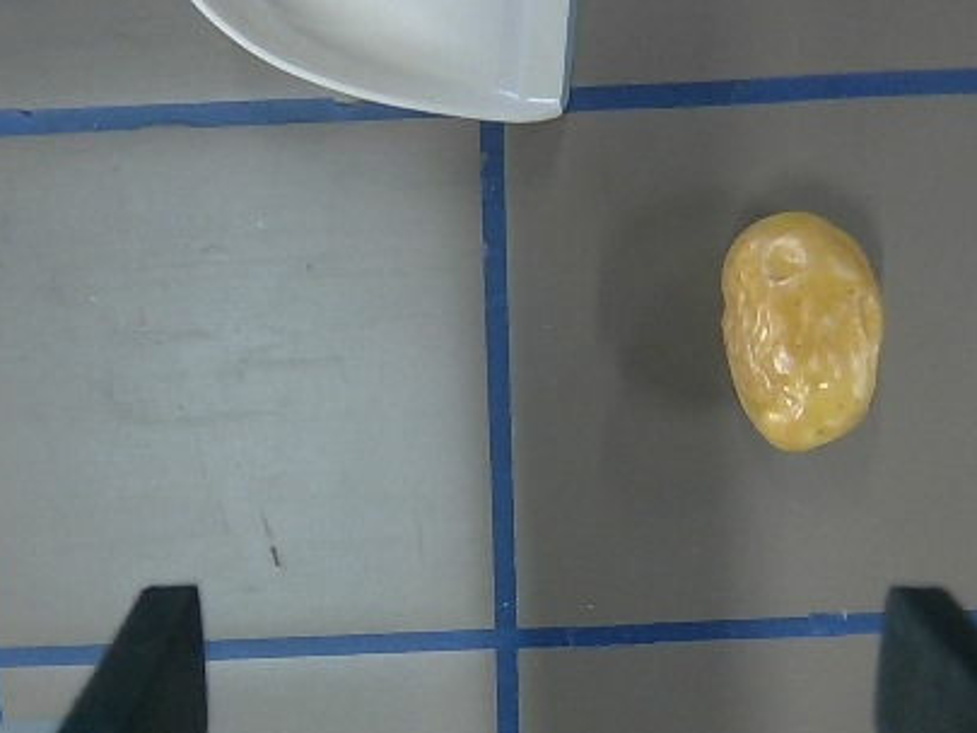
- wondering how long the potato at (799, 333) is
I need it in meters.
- I'd say 0.093 m.
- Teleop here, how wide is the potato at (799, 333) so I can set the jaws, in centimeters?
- 6.1 cm, roughly.
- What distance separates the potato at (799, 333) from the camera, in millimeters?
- Somewhere near 432 mm.
